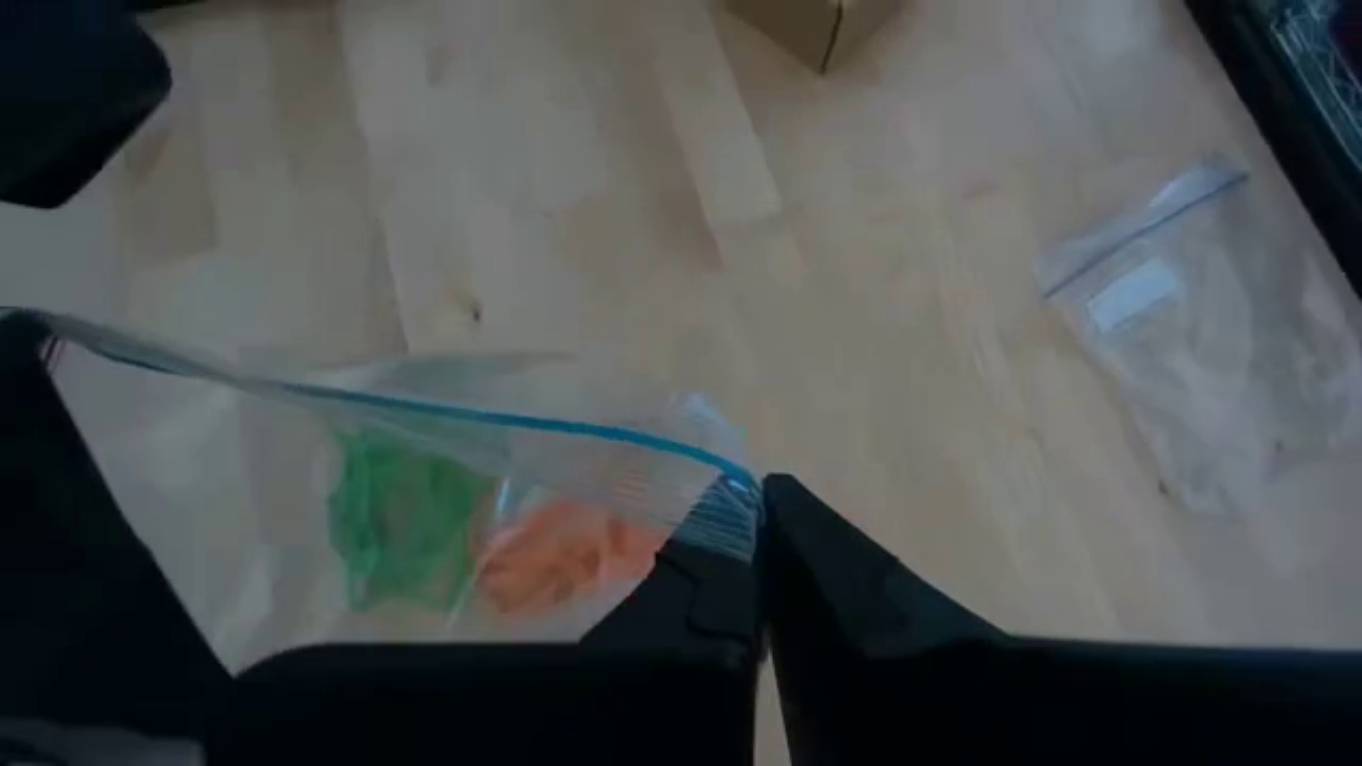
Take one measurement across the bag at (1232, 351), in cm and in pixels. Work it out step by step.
Physical size ~ 16.9 cm
Edges: (1145, 207), (1312, 484)
Size in pixels = sqrt((1312 - 1145)**2 + (484 - 207)**2) = 323 px
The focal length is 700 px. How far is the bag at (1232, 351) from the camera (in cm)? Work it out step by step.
Depth = focal length * physical size / size in pixels = 700 * 16.9 / 323 = 36.6 cm
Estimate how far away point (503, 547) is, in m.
0.325
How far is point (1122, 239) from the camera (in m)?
0.385
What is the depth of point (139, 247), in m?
0.366
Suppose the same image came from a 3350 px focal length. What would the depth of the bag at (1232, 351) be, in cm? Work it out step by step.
Depth = focal length * physical size / size in pixels = 3350 * 16.9 / 323 = 175.3 cm
